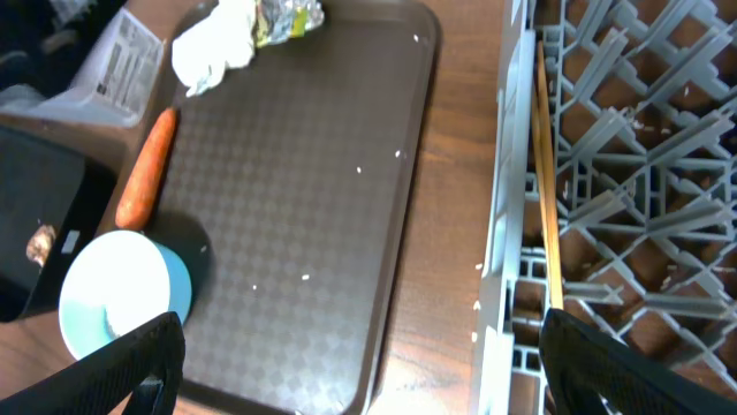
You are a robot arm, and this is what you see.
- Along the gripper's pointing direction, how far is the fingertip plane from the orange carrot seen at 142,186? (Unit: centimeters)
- Along where the gripper points, the separation between its tips and the orange carrot seen at 142,186 is 28 centimeters.
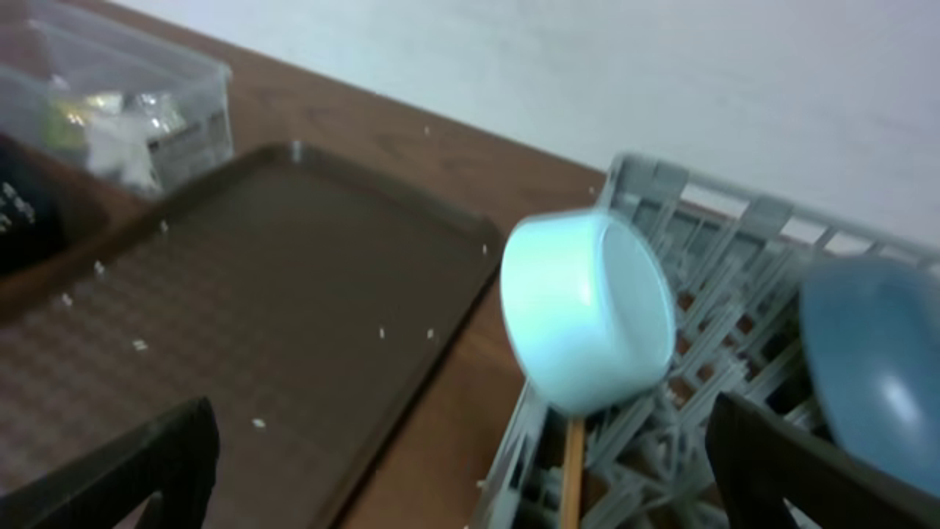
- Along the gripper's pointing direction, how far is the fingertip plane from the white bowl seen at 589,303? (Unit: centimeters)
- Along where the gripper points, the separation between its tips and the white bowl seen at 589,303 is 13 centimeters.
